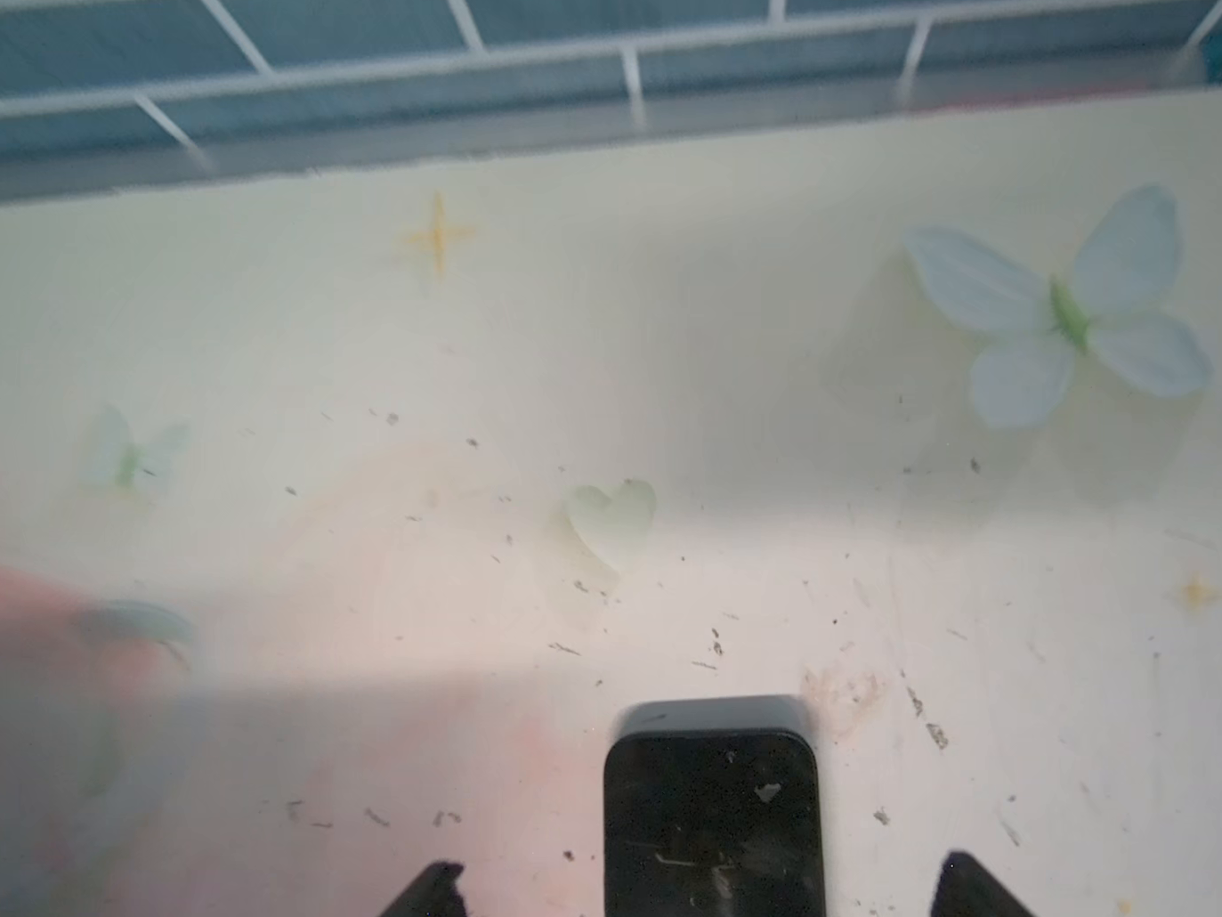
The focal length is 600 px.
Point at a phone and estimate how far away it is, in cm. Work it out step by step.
Pixel: (714, 845)
Edges: (604, 879), (822, 876)
Size in the image = √((822 − 604)² + (879 − 876)²) = 218 px
True size ≈ 7.1 cm
Distance from the camera = focal length × true size ÷ size in the image = 600 × 7.1 ÷ 218 = 19.5 cm
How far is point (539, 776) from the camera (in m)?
0.213
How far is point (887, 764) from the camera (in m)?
0.207
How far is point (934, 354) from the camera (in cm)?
23.2
